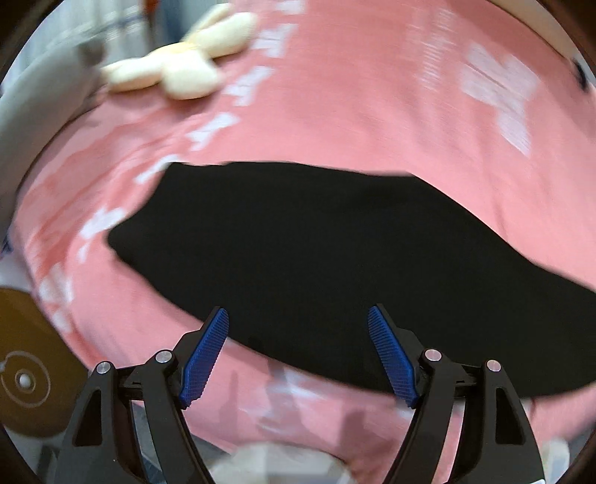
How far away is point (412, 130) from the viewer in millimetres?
339

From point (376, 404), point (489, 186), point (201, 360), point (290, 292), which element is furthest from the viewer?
point (489, 186)

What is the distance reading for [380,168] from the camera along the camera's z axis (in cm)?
30.8

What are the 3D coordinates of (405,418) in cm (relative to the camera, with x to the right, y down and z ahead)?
(7.8, 12.2, 12.3)

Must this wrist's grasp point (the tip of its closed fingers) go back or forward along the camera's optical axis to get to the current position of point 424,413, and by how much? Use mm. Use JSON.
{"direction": "back", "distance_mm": 83}

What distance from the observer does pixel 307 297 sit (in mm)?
179

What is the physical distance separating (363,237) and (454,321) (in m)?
0.113

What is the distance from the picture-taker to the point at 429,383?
6.0cm

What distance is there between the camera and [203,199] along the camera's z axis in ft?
0.783

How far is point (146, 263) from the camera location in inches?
8.01

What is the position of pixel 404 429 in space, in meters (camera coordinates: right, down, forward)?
(0.077, 0.131, 0.119)

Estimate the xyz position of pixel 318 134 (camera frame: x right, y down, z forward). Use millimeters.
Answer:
(33, -194, 354)

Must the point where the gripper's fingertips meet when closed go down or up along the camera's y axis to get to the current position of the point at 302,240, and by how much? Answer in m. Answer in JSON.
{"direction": "up", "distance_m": 0.044}

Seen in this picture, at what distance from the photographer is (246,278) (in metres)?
0.191

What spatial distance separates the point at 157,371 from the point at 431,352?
101 millimetres

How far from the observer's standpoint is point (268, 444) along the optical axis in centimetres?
13.3

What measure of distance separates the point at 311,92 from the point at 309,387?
0.468 meters

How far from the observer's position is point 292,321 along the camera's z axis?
0.168 metres

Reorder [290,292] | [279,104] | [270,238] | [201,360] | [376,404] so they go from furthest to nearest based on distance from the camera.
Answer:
[279,104] > [270,238] > [290,292] > [376,404] > [201,360]

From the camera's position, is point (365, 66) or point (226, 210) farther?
point (365, 66)

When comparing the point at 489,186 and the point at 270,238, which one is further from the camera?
the point at 489,186

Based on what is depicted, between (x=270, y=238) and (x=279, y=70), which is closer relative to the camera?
(x=270, y=238)

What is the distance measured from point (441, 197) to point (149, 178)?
43.9 cm

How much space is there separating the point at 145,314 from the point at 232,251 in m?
0.112

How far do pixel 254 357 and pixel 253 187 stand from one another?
173mm

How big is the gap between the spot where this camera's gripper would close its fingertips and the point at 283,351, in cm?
4.8

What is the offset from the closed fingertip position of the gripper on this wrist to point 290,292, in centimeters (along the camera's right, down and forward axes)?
(-0.6, -0.2, 5.2)
